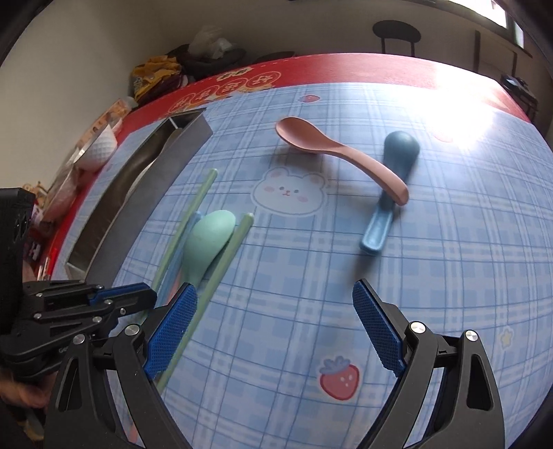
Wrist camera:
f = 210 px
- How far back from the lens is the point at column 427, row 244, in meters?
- around 0.124m
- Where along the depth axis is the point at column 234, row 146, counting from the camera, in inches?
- around 9.5in
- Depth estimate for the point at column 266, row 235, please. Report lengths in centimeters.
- around 16.7cm
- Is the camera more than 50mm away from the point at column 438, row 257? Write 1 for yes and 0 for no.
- 1
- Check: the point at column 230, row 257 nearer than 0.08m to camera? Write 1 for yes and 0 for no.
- 0
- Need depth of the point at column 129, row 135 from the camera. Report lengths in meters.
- around 0.445m
